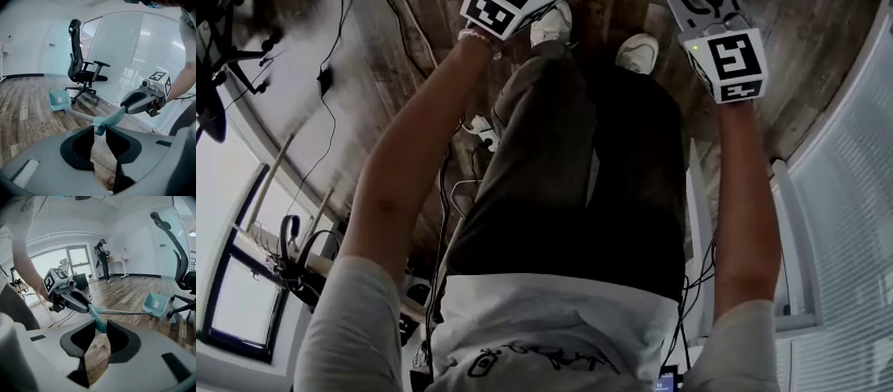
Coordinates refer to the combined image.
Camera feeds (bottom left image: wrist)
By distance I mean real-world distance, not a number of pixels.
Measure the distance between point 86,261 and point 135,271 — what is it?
7.526 ft

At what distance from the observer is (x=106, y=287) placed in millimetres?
1556

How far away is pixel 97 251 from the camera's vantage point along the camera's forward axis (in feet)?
6.172

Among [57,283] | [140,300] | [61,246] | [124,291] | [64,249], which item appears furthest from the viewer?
[64,249]

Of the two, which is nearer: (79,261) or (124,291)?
(124,291)

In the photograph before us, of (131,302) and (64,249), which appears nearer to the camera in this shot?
(131,302)

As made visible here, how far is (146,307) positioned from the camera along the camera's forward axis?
20.20 inches

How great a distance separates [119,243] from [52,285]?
9.574 feet

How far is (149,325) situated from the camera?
1.227ft

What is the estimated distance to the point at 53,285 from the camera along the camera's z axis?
0.155 metres

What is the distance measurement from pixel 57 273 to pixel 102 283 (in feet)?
6.149

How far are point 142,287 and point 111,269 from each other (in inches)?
89.78

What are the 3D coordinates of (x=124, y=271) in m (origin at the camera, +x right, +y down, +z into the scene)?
(1.069, -0.910, 2.092)

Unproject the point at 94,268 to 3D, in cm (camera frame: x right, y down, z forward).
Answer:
(-16.6, -122.4, 259.2)

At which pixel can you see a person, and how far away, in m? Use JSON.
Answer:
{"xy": [104, 259], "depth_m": 2.001}

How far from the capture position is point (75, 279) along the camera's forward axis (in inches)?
66.71

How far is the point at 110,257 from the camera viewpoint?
2009 millimetres

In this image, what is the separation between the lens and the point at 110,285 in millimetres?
1669
